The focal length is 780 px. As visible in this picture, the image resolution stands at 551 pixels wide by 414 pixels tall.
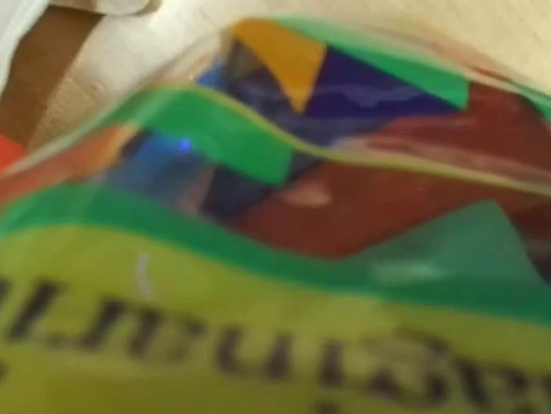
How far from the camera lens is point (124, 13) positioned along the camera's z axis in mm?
298

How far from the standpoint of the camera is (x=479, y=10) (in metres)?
0.303

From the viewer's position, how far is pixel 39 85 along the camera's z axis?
31.4 cm

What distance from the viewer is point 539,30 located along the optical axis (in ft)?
0.996

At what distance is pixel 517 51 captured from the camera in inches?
12.04

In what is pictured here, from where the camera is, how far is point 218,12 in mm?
306
